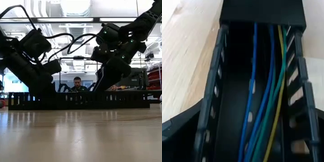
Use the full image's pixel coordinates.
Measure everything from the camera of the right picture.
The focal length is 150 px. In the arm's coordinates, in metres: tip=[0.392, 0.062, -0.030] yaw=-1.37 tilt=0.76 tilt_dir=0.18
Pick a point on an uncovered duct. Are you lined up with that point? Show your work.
Uncovered duct: at (211, 90)
Spot straight below the gripper: (251, 109)
Offset right in the image ≈ -0.025 m
Offset up in the image ≈ 0.001 m
Image right, in the arm's axes = (cos(yaw), sin(yaw)) = (cos(-1.37), sin(-1.37)) = (0.199, -0.980)
Image up, in the arm's axes = (-sin(yaw), cos(yaw)) = (0.980, 0.199)
Move = offset right × image right + offset up × image up = -0.025 × (0.199, -0.980) + 0.001 × (0.980, 0.199) = (-0.004, 0.025) m
Target = tip + move = (0.392, 0.062) + (-0.004, 0.025) = (0.388, 0.087) m
Distance to move = √((-0.004)² + 0.025²) = 0.025 m
Lined up (within 0.02 m)? 0.025 ≥ 0.02, so no
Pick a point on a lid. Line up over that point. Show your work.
Lid: at (262, 13)
Spot straight below the gripper: (251, 109)
Offset right in the image ≈ 0.005 m
Offset up in the image ≈ 0.055 m
Image right, in the arm's axes = (cos(yaw), sin(yaw)) = (cos(-1.37), sin(-1.37)) = (0.199, -0.980)
Image up, in the arm's axes = (-sin(yaw), cos(yaw)) = (0.980, 0.199)
Move = offset right × image right + offset up × image up = 0.005 × (0.199, -0.980) + 0.055 × (0.980, 0.199) = (0.055, 0.006) m
Target = tip + move = (0.392, 0.062) + (0.055, 0.006) = (0.447, 0.068) m
Distance to move = √(0.055² + 0.006²) = 0.055 m
Lined up to begin with (within 0.02 m)? 0.055 ≥ 0.02, so no
